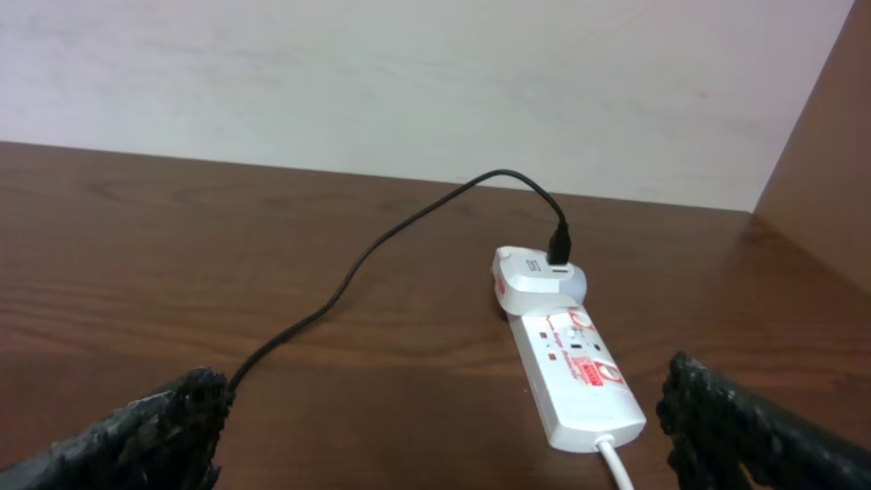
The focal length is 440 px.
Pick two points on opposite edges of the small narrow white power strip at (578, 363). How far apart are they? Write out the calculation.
True size ~ 6.3 cm
Edges: (530, 381), (608, 353)
Size in pixels = sqrt((608 - 530)**2 + (381 - 353)**2) = 83 px
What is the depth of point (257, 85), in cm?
54.8
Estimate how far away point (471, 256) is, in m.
0.463
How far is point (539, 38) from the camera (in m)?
0.545
